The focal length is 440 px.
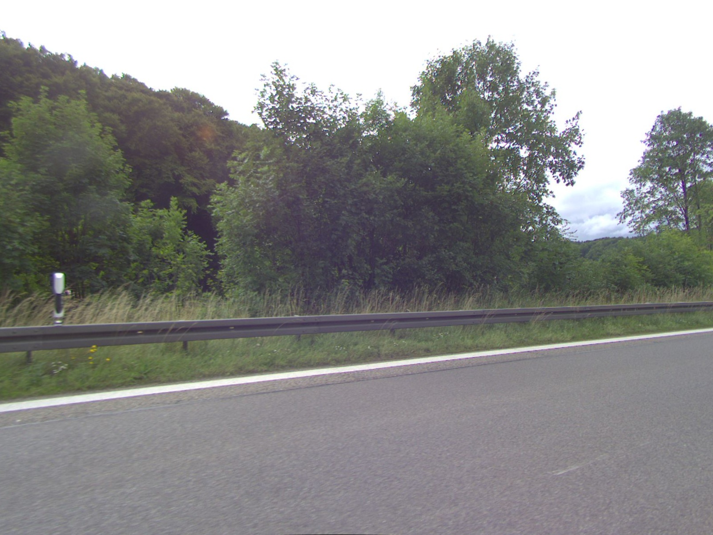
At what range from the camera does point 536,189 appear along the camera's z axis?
20.3m

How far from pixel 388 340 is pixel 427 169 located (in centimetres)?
562

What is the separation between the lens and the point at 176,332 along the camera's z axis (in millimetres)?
6410

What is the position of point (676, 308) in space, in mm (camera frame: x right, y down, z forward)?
(10378, 1274, 14711)

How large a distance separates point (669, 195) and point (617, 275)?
131ft

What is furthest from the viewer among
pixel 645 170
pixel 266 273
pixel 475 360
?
pixel 645 170

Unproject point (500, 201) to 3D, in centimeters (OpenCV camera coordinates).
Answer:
(407, -180, 1266)

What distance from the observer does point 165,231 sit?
1574 centimetres

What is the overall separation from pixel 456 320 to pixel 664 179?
1959 inches

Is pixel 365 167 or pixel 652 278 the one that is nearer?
pixel 365 167

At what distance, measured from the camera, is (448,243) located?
1262 cm

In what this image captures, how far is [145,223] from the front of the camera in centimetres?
1547

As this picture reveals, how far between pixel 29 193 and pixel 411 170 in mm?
10122

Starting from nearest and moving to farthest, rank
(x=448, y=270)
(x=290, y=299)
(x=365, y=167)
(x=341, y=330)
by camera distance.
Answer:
(x=341, y=330)
(x=290, y=299)
(x=365, y=167)
(x=448, y=270)

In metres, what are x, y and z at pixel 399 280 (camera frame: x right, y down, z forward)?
(1.16, 0.33, 12.02)

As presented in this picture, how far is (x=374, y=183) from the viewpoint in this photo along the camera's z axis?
10.2 meters

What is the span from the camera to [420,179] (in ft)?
43.3

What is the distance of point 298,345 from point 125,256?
8.32m

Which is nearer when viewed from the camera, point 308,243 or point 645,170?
point 308,243

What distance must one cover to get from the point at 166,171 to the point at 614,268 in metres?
53.2

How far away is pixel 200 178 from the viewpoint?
2276 inches

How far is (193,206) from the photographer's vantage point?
2235 inches
